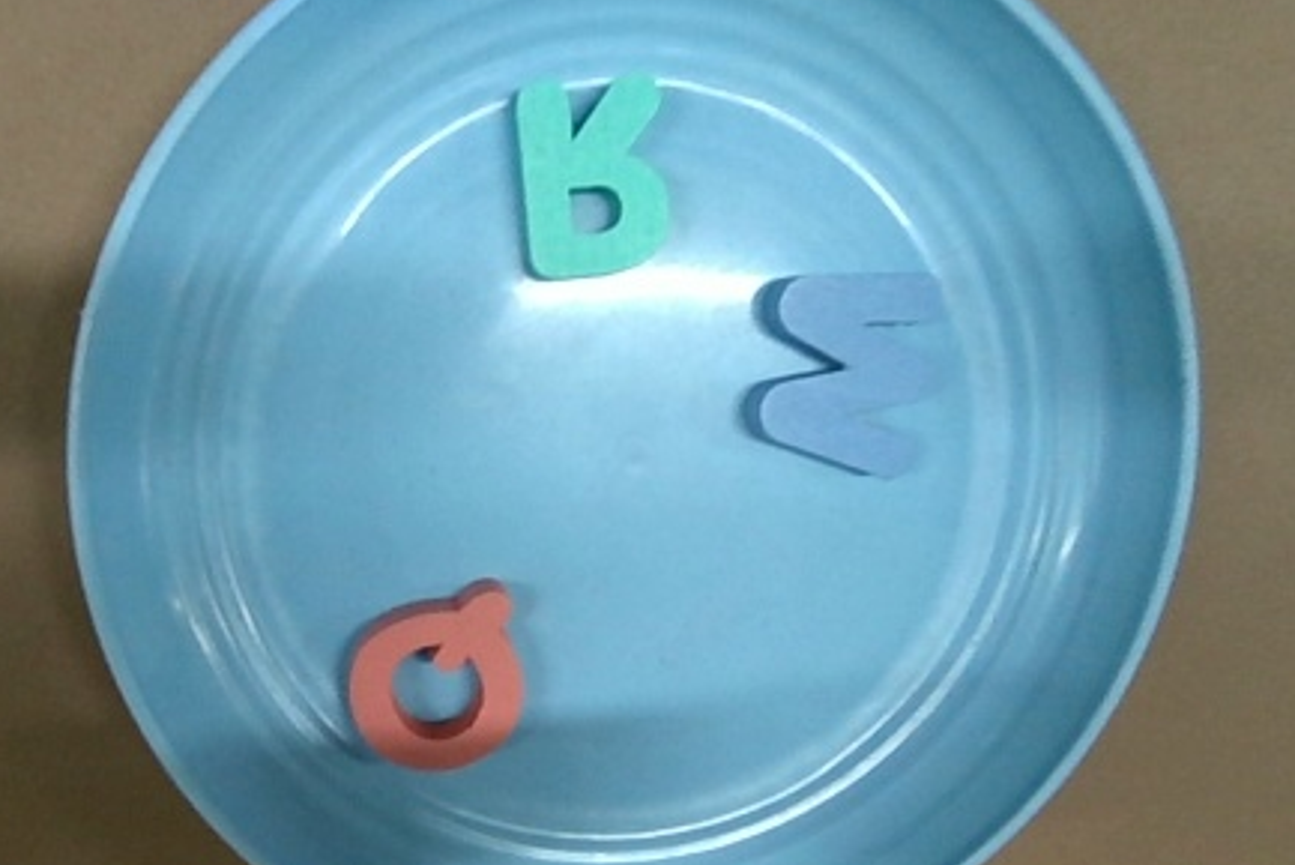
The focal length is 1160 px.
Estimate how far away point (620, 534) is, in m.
0.218
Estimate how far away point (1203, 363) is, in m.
0.229
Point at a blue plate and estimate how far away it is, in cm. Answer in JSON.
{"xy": [829, 624], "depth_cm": 22.5}
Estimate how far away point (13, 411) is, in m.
0.207
